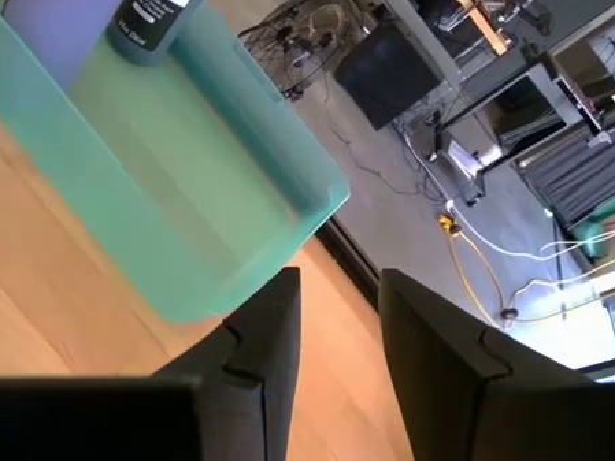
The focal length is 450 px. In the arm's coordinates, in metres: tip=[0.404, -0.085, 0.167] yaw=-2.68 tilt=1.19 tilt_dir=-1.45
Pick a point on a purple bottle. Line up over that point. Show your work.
Purple bottle: pixel (63, 0)
Going straight down, the gripper lands at: (86, 435)
Offset right in the image ≈ -0.099 m
Offset up in the image ≈ 0.174 m
Image right, in the arm's axes = (cos(yaw), sin(yaw)) = (cos(-2.68), sin(-2.68)) = (-0.895, -0.445)
Image up, in the arm's axes = (-sin(yaw), cos(yaw)) = (0.445, -0.895)
Move = offset right × image right + offset up × image up = -0.099 × (-0.895, -0.445) + 0.174 × (0.445, -0.895) = (0.166, -0.112) m
Goal = tip + move = (0.404, -0.085) + (0.166, -0.112) = (0.570, -0.197) m
Length of the move = √(0.166² + (-0.112)²) = 0.200 m
Lined up already (within 0.02 m)? 0.200 ≥ 0.02, so no
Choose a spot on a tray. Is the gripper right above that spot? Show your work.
Tray: pixel (193, 174)
Going straight down, the gripper lands at: (86, 435)
Offset right in the image ≈ 0.024 m
Offset up in the image ≈ 0.196 m
Image right, in the arm's axes = (cos(yaw), sin(yaw)) = (cos(-2.68), sin(-2.68)) = (-0.895, -0.445)
Image up, in the arm's axes = (-sin(yaw), cos(yaw)) = (0.445, -0.895)
Move = offset right × image right + offset up × image up = 0.024 × (-0.895, -0.445) + 0.196 × (0.445, -0.895) = (0.066, -0.186) m
Goal = tip + move = (0.404, -0.085) + (0.066, -0.186) = (0.470, -0.271) m
Length of the move = √(0.066² + (-0.186)²) = 0.197 m
Lined up (within 0.02 m)? 0.197 ≥ 0.02, so no
